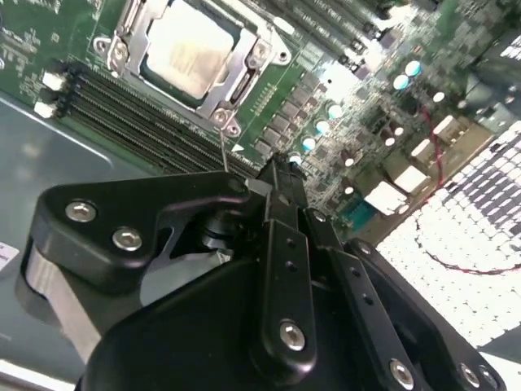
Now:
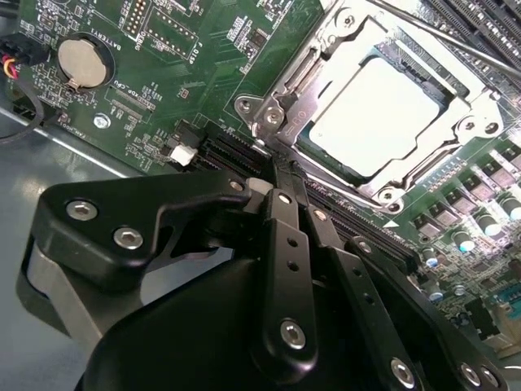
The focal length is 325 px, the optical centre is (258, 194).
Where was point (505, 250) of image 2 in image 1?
[334, 168]
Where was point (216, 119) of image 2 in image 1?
[84, 58]
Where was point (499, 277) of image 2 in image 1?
[339, 196]
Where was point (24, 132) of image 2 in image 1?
out of view
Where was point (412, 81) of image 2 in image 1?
[207, 17]
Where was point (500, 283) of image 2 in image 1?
[342, 202]
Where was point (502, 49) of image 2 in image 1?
out of view
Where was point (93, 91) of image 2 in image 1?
out of view
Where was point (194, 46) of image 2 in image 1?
out of view
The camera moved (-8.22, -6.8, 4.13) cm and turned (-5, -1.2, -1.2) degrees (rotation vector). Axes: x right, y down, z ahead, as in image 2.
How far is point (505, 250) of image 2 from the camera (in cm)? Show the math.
Same point in image 1: (334, 168)
Lens distortion: small
With the camera's turn undone = (334, 168) rotated by (5, 1.2, 1.2) degrees = (343, 141)
Parallax in x = 343 - 505 = -162 px
Pixels from centre = 343 - 258 = 85 px
Depth = (focal length · move right - pixels from centre · move ahead) / parallax = (325 · (-8.22) - 85 · 4.13) / (-162) = (-2671.5 - 351.05) / (-162) = -3022.55 / (-162) = 18.7 cm
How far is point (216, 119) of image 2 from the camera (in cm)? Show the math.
Same point in image 1: (84, 58)
Lens distortion: small
With the camera's turn undone = (84, 58) rotated by (5, 1.2, 1.2) degrees = (89, 21)
Parallax in x = 89 - 216 = -127 px
Pixels from centre = 89 - 258 = -169 px
Depth = (focal length · move right - pixels from centre · move ahead) / parallax = (325 · (-8.22) - (-169) · 4.13) / (-127) = (-2671.5 - (-697.97)) / (-127) = -1973.53 / (-127) = 15.5 cm
